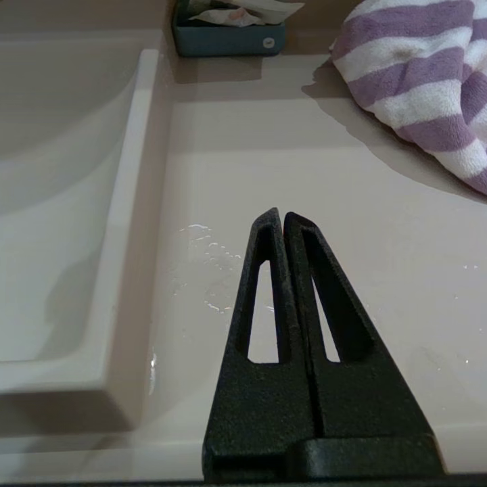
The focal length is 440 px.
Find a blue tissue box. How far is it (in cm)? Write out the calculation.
Position in the image: (205, 39)
Edge pixels: (172, 28), (285, 28)
Span in the image = 285 - 172 = 113 px
True span ~ 11.1 cm
Depth = focal length * true span / span in the image = 440 * 11.1 / 113 = 43.2 cm
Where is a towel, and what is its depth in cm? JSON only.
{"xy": [425, 53], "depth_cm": 33.1}
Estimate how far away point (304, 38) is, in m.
0.46
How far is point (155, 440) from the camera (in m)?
0.23
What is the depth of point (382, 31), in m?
0.34
